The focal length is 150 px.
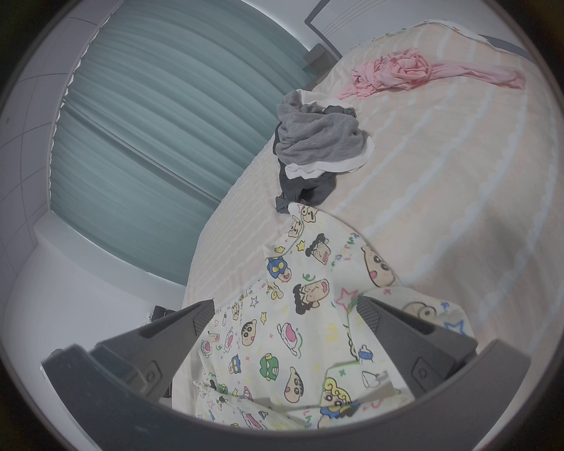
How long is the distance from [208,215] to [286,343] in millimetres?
1630

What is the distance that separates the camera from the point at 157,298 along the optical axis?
1643 mm

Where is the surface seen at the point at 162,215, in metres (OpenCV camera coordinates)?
(-1.320, -0.110, 1.415)

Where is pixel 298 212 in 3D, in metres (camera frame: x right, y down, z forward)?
(0.032, -0.025, 0.282)

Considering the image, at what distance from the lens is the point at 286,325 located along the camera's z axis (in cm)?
20.8

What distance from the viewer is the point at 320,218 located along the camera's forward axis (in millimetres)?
241

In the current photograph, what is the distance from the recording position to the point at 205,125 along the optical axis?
1.079m

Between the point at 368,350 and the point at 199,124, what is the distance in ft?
5.191

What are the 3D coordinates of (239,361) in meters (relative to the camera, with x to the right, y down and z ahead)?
(-0.087, 0.279, 0.243)

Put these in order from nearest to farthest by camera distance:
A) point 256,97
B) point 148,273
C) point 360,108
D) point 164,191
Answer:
point 360,108
point 256,97
point 164,191
point 148,273

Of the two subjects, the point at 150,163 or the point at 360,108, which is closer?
the point at 360,108

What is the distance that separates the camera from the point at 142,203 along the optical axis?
4.092ft

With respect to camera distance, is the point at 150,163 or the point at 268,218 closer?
the point at 268,218

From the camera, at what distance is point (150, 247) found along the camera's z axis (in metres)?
1.537

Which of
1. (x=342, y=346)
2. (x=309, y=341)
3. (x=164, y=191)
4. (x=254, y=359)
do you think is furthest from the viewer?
(x=164, y=191)

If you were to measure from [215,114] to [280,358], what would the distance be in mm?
1543

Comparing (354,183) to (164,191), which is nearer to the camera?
(354,183)

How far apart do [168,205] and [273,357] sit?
5.671 ft

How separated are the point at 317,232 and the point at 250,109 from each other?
53.90 inches

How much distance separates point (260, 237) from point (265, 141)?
1.206m

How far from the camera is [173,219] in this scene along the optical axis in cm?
148.7

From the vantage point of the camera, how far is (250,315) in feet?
0.932

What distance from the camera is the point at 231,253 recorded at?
52.5 centimetres
